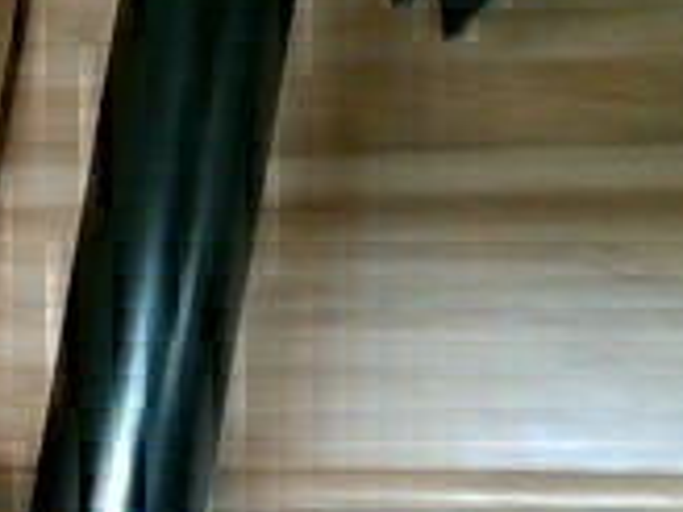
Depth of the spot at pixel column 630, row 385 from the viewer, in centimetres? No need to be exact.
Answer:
22 centimetres.
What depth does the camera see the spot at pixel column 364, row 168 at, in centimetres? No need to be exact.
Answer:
22 centimetres.
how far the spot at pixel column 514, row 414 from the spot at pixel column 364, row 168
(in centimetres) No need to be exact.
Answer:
5 centimetres.
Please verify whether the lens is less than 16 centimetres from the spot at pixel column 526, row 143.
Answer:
No.
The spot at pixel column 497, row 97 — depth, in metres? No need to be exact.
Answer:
0.22 metres.
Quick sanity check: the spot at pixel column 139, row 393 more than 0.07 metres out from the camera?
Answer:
Yes.
